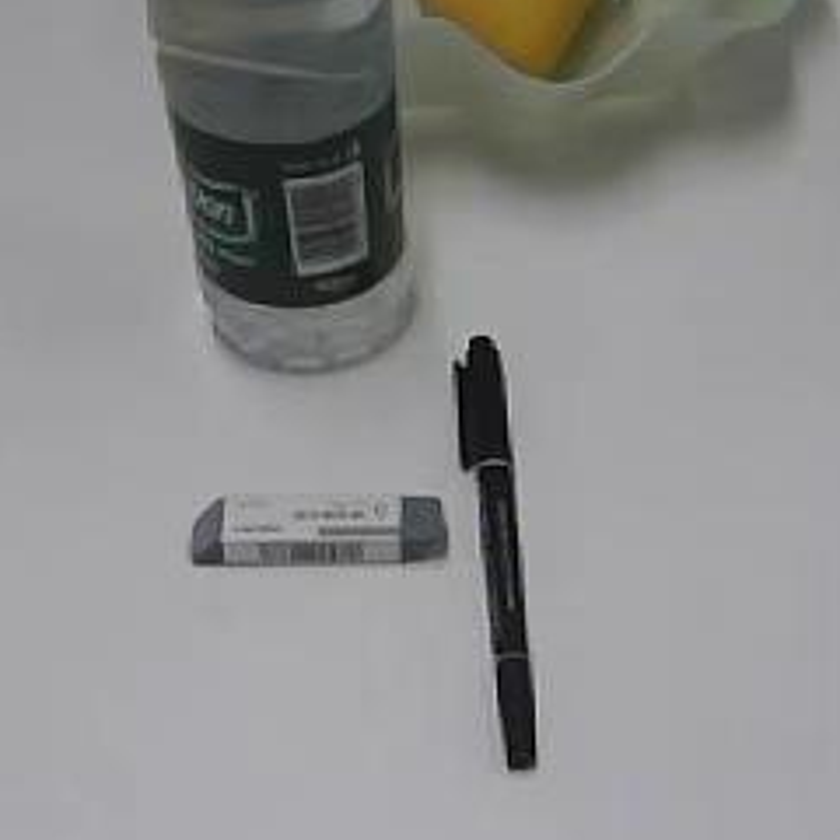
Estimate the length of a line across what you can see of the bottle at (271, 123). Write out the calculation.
True size: about 5.6 cm
Edge pixels: (170, 129), (397, 116)
Size in the image = sqrt((397 - 170)^2 + (129 - 116)^2) = 227 px
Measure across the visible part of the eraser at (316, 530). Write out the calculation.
True size: about 6.5 cm
Edge pixels: (194, 530), (446, 530)
Size in the image = 446 - 194 = 252 px
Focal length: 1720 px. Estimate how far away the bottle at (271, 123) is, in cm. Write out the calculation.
Distance from the camera = focal length * true size / size in the image = 1720 * 5.6 / 227 = 42.4 cm
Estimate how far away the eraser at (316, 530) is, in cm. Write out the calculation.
Distance from the camera = focal length * true size / size in the image = 1720 * 6.5 / 252 = 44.4 cm
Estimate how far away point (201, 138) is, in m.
0.427
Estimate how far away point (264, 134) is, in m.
0.421
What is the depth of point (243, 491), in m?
0.460
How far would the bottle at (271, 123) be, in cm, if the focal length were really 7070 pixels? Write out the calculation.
Distance from the camera = focal length * true size / size in the image = 7070 * 5.6 / 227 = 174.4 cm
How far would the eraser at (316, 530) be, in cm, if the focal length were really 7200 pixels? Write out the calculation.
Distance from the camera = focal length * true size / size in the image = 7200 * 6.5 / 252 = 185.7 cm
